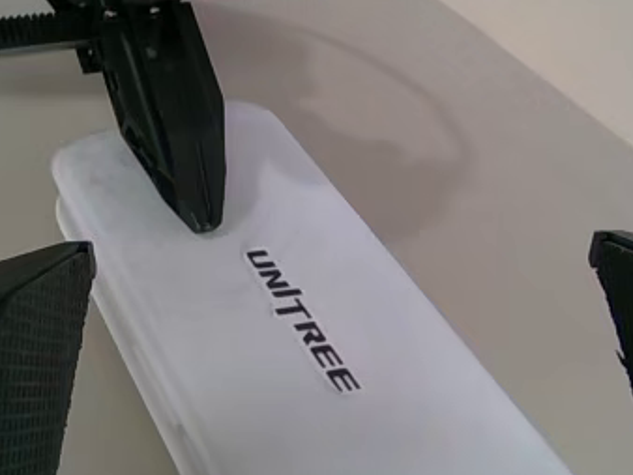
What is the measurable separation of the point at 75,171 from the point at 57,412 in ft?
0.547

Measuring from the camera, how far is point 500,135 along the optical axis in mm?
336

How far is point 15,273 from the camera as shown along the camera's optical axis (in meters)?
0.082

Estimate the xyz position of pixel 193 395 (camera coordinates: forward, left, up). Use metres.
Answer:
(0.190, 0.032, -0.040)

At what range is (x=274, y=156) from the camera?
0.263 meters

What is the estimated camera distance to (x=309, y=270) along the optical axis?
227mm

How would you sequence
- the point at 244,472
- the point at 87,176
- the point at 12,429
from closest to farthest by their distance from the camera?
1. the point at 12,429
2. the point at 244,472
3. the point at 87,176

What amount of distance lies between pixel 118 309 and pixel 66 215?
1.78 inches

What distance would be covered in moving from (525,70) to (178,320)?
0.254 meters

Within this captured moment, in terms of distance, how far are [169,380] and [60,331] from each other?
4.20 inches

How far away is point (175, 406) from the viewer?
0.188 metres

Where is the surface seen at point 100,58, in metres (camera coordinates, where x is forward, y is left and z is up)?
(0.241, 0.072, 0.060)

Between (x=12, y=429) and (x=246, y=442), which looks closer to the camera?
(x=12, y=429)

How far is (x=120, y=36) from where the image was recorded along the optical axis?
22.1cm

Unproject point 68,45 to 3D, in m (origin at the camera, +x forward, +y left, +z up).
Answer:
(0.245, 0.085, 0.065)

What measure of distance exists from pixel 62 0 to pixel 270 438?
0.164 meters

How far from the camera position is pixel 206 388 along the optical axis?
0.628 ft

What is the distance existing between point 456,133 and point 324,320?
0.148 meters

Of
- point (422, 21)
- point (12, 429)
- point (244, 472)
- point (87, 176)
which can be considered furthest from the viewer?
point (422, 21)

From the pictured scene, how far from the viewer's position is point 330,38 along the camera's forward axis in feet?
1.196

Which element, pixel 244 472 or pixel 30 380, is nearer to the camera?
pixel 30 380

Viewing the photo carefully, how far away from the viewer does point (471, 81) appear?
1.192ft

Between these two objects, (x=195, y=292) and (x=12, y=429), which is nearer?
(x=12, y=429)
